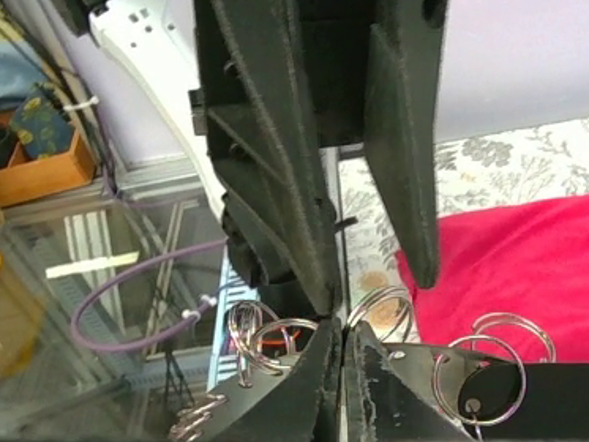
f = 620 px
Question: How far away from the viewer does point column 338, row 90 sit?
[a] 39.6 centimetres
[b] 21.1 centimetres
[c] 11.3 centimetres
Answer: b

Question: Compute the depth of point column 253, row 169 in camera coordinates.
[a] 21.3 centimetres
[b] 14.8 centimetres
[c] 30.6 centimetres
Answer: a

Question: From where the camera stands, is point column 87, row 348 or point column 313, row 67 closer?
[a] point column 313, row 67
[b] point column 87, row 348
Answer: a

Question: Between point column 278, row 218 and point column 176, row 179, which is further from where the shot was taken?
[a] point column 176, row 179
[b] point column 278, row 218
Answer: a

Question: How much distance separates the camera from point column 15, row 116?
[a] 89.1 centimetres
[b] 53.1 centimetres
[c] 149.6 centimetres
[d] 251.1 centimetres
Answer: a

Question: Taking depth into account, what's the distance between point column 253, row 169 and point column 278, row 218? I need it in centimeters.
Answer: 2.6 centimetres

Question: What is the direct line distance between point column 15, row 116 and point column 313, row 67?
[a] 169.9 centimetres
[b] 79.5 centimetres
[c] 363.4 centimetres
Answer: b

